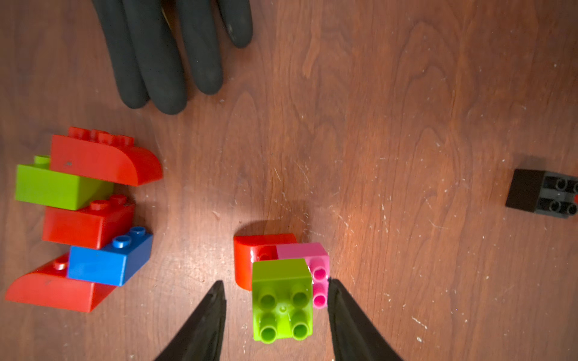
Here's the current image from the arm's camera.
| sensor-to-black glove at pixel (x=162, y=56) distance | 12.2 centimeters |
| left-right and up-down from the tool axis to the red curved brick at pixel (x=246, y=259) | Left 2.3 centimeters, down 2.3 centimeters |
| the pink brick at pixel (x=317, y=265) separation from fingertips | 3.6 centimeters |
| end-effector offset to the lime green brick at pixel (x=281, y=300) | Right 0.1 centimeters, down 0.4 centimeters, back 0.1 centimeters |
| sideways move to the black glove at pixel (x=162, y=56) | Left 7.1 centimeters |
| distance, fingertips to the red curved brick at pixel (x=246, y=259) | 5.1 centimeters |
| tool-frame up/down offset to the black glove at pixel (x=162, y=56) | Up 9.4 centimeters |
